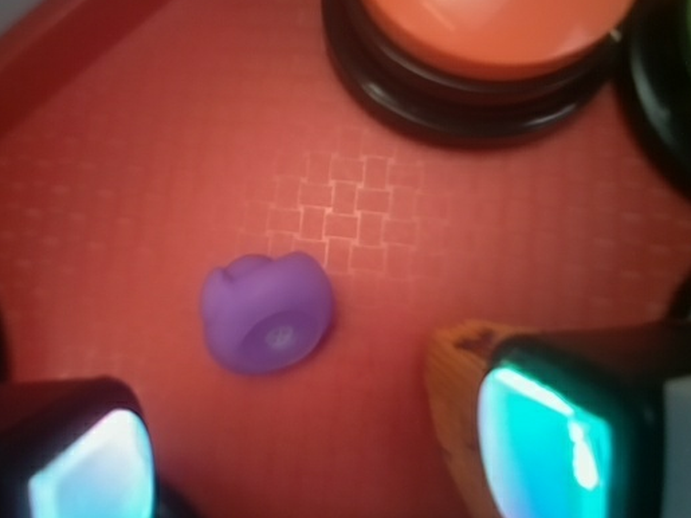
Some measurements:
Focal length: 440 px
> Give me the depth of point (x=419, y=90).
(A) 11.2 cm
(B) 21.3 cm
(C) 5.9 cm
(A)
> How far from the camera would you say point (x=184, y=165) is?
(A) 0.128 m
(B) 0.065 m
(A)
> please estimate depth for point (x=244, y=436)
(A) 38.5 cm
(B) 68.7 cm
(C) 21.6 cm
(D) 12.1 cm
(D)
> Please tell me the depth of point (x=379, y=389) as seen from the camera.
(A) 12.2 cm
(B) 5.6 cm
(A)
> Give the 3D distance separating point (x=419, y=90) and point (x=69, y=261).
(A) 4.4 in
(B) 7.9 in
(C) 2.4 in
(A)
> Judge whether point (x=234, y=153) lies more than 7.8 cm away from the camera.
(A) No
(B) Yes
(B)
